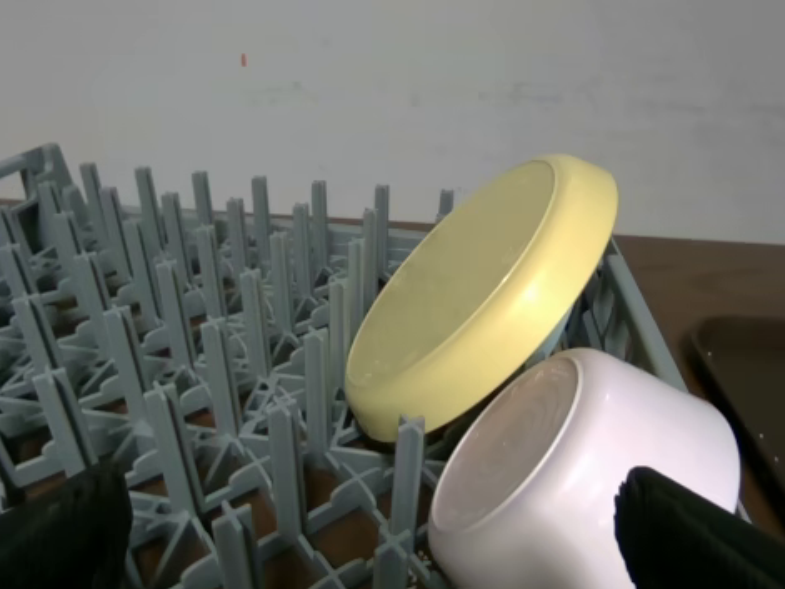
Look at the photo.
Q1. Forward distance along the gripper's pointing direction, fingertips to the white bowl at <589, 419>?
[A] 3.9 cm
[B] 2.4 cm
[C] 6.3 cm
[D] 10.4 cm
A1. C

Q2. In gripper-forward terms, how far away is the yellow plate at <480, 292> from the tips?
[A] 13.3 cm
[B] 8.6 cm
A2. A

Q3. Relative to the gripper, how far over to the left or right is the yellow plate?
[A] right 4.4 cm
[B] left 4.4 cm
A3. A

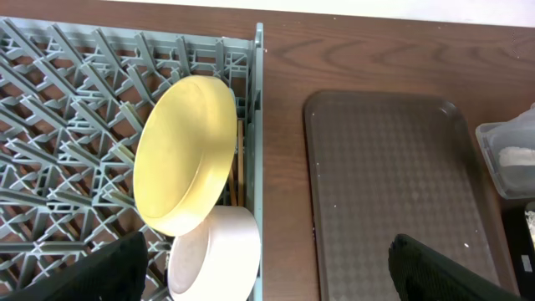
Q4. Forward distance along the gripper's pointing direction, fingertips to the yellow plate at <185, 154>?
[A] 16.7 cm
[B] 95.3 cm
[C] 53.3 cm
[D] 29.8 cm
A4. A

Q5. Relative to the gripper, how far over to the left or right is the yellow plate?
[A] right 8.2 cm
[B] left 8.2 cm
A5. B

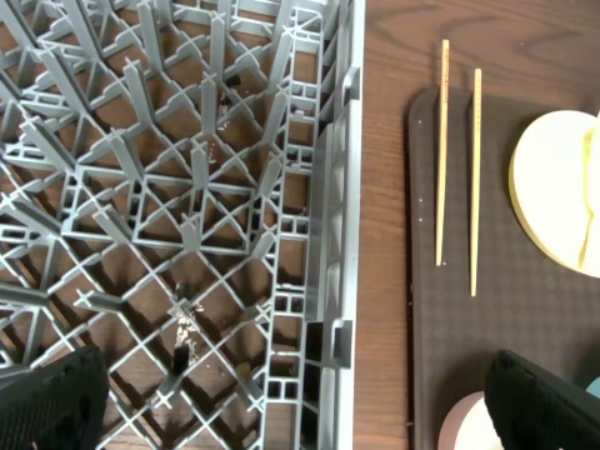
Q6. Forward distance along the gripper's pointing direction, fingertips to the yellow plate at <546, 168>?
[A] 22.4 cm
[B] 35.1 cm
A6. B

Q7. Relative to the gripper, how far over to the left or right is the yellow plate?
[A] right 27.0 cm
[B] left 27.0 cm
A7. A

